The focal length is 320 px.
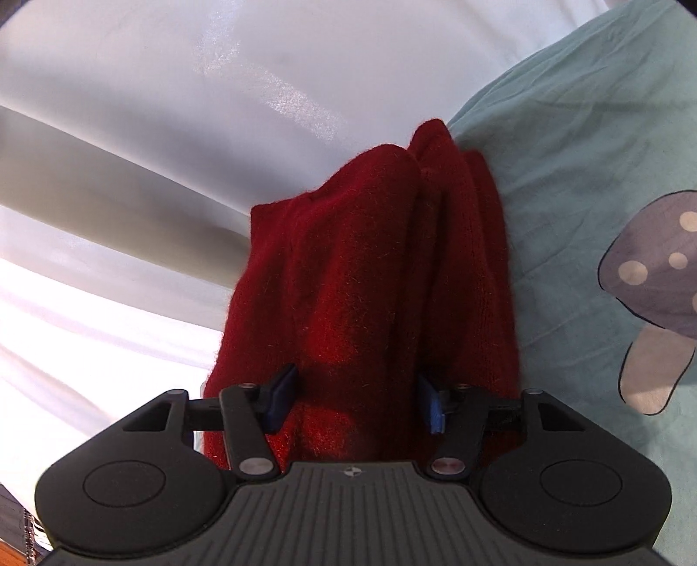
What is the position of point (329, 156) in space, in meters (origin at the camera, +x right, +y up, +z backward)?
(-0.026, 0.143, -0.312)

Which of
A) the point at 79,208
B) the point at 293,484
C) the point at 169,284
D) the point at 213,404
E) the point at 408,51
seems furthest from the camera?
the point at 169,284

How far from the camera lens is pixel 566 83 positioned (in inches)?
6.27

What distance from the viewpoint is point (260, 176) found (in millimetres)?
324

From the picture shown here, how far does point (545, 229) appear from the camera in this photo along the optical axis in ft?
0.520

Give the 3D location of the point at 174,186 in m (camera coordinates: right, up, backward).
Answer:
(-0.203, 0.124, -0.313)

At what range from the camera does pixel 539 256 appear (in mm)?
159

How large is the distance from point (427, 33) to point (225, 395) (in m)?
0.294

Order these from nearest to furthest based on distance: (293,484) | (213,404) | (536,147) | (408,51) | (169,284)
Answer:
(293,484)
(213,404)
(536,147)
(408,51)
(169,284)

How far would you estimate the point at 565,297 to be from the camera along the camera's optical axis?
0.140 meters

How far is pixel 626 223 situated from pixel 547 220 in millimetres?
49

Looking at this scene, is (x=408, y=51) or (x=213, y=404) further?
(x=408, y=51)

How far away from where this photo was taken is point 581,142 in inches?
5.78

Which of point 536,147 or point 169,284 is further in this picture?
point 169,284

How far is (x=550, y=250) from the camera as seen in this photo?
6.02 inches

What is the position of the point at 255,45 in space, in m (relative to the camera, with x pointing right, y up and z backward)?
(-0.084, 0.212, -0.206)

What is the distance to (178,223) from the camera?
14.25 inches

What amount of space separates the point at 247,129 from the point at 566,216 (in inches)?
11.04

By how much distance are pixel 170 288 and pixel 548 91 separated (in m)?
0.569

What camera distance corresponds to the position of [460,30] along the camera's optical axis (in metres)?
0.198

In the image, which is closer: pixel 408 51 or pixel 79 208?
pixel 408 51

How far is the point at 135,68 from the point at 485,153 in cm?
31.9

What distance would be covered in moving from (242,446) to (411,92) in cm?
30.2
